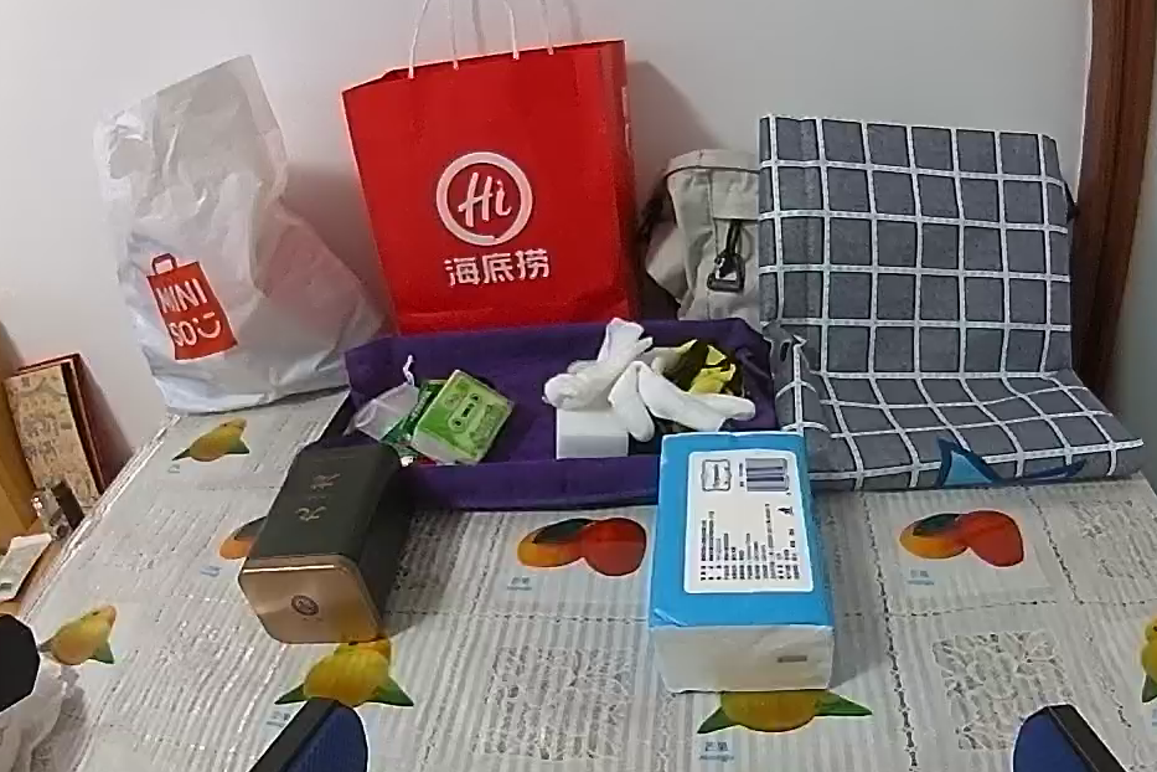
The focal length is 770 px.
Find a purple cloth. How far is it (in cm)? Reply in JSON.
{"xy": [521, 474], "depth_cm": 49.6}
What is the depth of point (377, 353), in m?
0.645
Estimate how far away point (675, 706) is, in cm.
38.9
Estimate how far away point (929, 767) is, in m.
0.347
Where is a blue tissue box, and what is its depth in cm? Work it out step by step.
Pixel: (740, 608)
Opposite edges: (651, 561), (822, 561)
Span in pixels = 822 - 651 = 171 px
Actual span ≈ 8.8 cm
Distance = focal length · actual span / span in pixels = 770 · 8.8 / 171 = 39.6 cm
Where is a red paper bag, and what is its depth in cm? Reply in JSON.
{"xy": [492, 166], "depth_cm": 58.5}
